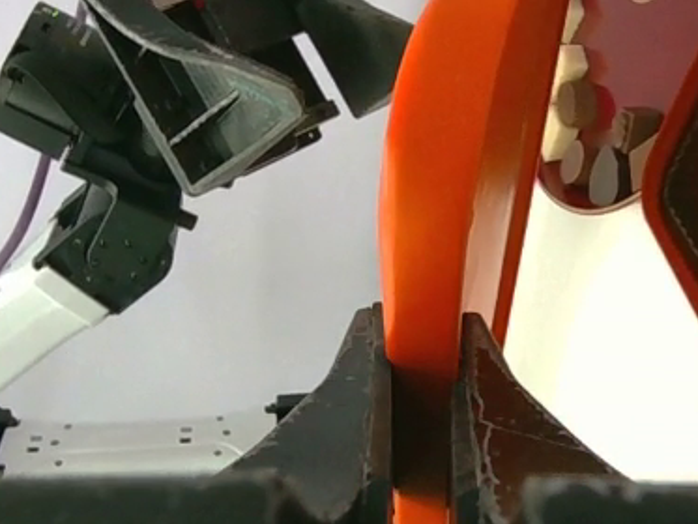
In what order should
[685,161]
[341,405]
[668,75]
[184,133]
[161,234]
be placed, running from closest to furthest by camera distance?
[341,405]
[685,161]
[184,133]
[668,75]
[161,234]

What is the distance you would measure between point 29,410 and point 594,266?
2.324ft

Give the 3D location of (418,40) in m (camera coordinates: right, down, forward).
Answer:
(0.009, -0.027, 0.098)

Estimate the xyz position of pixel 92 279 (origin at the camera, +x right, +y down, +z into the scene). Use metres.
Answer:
(-0.144, 0.010, 0.480)

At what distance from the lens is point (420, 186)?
96 millimetres

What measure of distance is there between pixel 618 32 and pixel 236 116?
239 millimetres

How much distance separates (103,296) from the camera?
0.489m

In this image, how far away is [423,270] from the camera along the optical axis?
101 mm

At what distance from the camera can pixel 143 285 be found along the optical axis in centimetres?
48.7

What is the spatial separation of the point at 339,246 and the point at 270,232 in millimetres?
79

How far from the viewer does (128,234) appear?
46.5cm

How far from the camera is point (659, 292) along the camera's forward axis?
0.382 meters

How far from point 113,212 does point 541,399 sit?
28.1 centimetres

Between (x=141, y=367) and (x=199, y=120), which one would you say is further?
(x=141, y=367)

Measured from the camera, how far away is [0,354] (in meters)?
0.518

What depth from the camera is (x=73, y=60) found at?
42.4 centimetres

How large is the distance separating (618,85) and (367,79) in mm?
154

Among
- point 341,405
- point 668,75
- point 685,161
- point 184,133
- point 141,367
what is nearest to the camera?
point 341,405

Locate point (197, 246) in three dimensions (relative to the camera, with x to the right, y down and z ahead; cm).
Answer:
(-16.2, -1.8, 90.3)

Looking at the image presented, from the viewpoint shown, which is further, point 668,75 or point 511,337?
point 511,337

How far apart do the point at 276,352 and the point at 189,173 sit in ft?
2.059

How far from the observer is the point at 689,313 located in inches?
14.06
